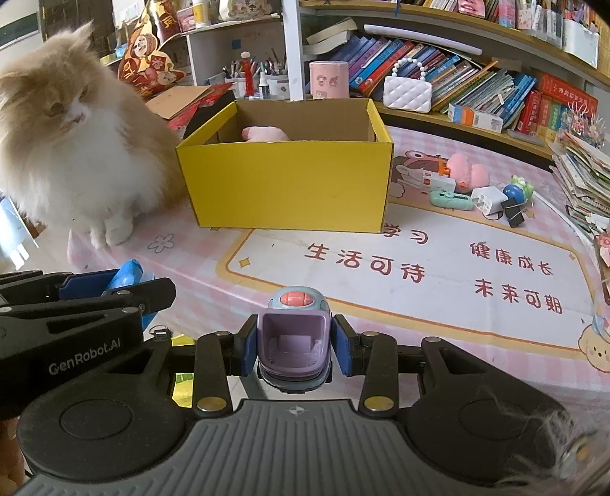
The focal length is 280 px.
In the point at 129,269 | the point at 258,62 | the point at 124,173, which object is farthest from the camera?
the point at 258,62

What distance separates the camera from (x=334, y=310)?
0.27m

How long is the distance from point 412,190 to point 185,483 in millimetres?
452

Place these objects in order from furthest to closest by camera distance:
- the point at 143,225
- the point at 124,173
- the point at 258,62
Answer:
the point at 258,62 → the point at 143,225 → the point at 124,173

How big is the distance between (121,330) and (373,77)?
2.631 ft

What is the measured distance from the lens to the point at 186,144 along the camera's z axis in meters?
0.31

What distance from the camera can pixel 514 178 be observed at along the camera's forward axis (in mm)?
380

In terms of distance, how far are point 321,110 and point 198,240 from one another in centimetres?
29.3

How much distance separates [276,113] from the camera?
45.0cm

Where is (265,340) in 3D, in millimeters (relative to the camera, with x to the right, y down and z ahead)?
(-14, 40, 126)

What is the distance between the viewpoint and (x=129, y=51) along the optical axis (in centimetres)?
70.7

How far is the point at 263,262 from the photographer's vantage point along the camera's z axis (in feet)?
1.05

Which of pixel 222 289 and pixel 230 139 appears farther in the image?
pixel 230 139

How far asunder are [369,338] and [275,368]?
0.05 m

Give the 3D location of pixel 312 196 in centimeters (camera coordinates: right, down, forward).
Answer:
(1.8, -6.5, 31.6)

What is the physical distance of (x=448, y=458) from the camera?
37 millimetres

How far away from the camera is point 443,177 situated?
385 mm

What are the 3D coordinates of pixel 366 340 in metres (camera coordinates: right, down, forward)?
(0.026, 0.031, 0.098)

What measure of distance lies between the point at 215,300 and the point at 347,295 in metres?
0.14

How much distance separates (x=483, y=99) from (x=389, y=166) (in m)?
0.58

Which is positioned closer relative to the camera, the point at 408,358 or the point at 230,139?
the point at 408,358

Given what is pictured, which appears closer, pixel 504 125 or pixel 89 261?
pixel 89 261

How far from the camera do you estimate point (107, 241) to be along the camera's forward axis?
0.36 m
